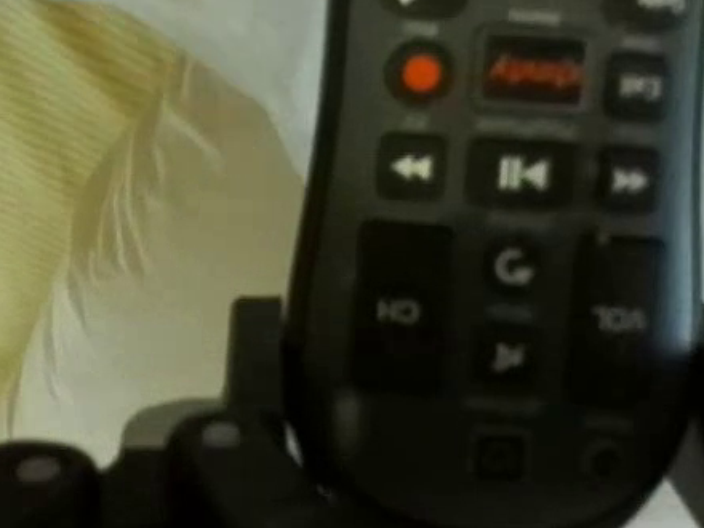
1. Where in the image do you see the remote, and how far from the camera (in centimeters)?
x=524, y=116, 14 cm
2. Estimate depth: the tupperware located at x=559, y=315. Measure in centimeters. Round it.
I can't spot any tupperware.
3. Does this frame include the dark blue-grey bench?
nope
